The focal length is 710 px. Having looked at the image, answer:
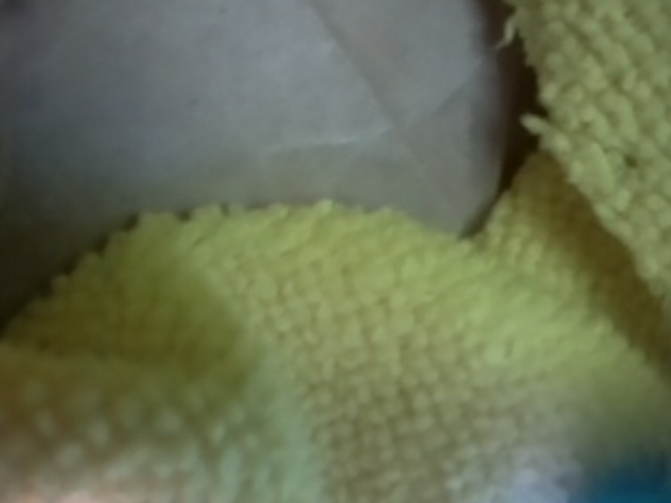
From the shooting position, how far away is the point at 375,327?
7.1cm

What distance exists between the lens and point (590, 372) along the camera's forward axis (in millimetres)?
76

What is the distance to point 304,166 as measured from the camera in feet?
0.240

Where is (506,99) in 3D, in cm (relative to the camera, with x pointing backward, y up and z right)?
(-7.7, 1.6, 1.8)

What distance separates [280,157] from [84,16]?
2.3cm

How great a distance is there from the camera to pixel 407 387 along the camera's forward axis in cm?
7.0

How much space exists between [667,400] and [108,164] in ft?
0.208

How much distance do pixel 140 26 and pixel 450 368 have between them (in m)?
0.043

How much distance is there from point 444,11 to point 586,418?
44 millimetres

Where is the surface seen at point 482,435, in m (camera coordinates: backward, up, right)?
(-0.072, -0.019, 0.015)

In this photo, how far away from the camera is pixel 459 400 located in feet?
0.234

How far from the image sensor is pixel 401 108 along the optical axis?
75 millimetres

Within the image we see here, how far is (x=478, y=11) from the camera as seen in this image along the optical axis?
0.073 meters

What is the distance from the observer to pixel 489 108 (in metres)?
0.078

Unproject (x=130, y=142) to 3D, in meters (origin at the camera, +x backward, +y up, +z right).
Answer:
(-0.065, 0.010, -0.019)

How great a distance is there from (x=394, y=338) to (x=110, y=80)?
0.036m

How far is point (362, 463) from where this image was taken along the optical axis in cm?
7.0
